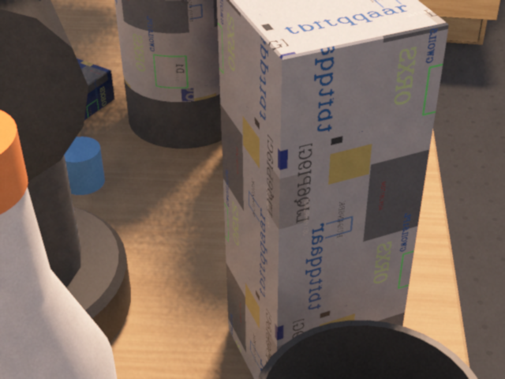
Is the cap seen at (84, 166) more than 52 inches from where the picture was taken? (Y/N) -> N
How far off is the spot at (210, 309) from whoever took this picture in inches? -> Its depth is about 19.0 inches.
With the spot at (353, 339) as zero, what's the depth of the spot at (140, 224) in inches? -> Roughly 7.8 inches.
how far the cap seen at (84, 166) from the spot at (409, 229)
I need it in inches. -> Approximately 10.1 inches.
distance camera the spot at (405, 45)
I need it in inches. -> Estimated at 12.3 inches.
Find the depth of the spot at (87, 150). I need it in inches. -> About 22.1 inches from the camera.
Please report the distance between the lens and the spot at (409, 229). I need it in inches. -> About 14.8 inches from the camera.
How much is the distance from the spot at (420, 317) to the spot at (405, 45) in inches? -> The distance is about 8.3 inches.
